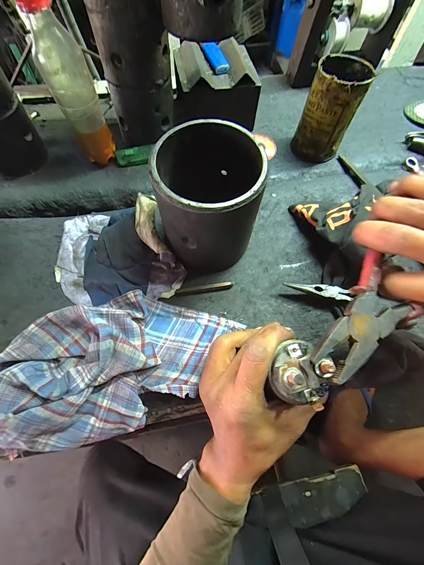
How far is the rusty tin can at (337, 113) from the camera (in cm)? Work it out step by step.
Edges: (354, 55), (301, 160)
Physical span ≈ 17.4 cm
Apparent span = √((354 − 301)² + (160 − 55)²) = 118 px
Focal length ≈ 260 px
Depth = focal length × physical span / apparent span = 260 × 17.4 / 118 = 38.3 cm
